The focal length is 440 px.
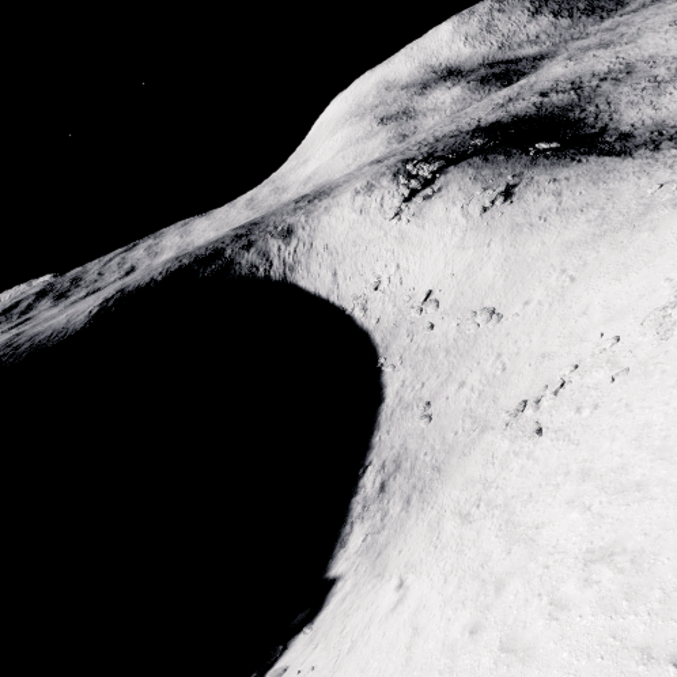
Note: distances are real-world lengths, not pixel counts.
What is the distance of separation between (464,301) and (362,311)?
1527cm

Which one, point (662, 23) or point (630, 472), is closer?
point (630, 472)

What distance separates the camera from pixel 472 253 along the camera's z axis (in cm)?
4522

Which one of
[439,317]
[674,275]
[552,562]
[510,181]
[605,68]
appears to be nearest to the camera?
[552,562]

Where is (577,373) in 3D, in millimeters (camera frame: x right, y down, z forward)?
(11035, 1602, 19216)

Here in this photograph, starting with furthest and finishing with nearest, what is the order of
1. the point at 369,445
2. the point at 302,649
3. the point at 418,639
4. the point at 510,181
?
the point at 510,181 → the point at 369,445 → the point at 302,649 → the point at 418,639

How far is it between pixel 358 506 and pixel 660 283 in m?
19.6

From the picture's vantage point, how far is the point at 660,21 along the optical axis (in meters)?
80.5

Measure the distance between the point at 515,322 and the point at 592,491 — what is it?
23.3 metres

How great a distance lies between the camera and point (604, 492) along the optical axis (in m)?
9.24

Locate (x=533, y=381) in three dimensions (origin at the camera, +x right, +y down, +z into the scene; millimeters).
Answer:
(10657, 2338, 22799)

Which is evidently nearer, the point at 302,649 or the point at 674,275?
the point at 302,649

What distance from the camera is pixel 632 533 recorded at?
6.88 meters

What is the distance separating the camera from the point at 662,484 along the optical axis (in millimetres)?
7476

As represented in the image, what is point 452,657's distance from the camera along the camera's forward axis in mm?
8337

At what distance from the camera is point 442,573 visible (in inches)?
524

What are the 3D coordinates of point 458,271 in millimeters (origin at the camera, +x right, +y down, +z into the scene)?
(12654, -6898, 45021)

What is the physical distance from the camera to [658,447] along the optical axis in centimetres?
876

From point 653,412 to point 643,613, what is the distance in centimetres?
703

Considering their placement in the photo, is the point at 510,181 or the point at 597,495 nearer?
the point at 597,495

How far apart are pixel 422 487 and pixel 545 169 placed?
40546 millimetres

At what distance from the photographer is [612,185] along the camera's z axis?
121ft

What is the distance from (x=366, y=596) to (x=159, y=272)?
6932 cm
